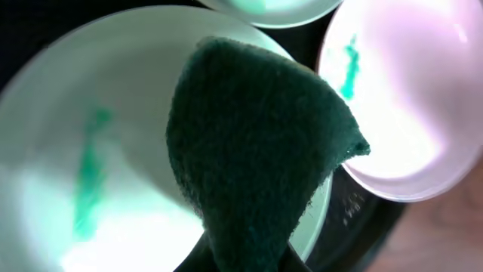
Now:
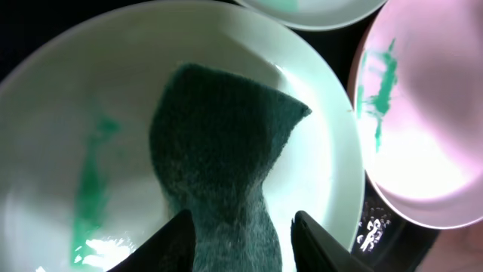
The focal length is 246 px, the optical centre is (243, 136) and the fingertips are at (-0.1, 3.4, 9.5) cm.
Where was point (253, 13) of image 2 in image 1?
[222, 15]
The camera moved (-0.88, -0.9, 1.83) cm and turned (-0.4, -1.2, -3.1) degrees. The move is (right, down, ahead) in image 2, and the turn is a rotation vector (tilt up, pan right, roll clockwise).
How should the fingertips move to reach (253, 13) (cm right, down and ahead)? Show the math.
In image 1: (222, 15)
Lens distortion: small
Corrected for the turn = (222, 15) rotated by (0.4, 1.2, 3.1) degrees = (234, 12)
Shift in x = 234 − 253 = -19 px
Pixels from centre = 234 − 243 = -9 px
Depth = (focal length × move right − pixels from centre × move ahead) / shift = (246 × (-0.88) − (-9) × 1.83) / (-19) = (-216.48 − (-16.47)) / (-19) = -200.01 / (-19) = 10.5 cm
Right of the camera = (x − centre x) × depth / focal length = (253 − 243) × 10.5 / 246 = 0.4 cm
Down from the camera = (y − centre y) × depth / focal length = (13 − 136) × 10.5 / 246 = -5.2 cm
From the fingertips = (right, down, depth) − fingertips = (0.4, -5.2, 10.5) − (-0.1, 3.4, 9.5) = (0.5, -8.6, 1.0) cm
Would closing now pinch that exact spot? no
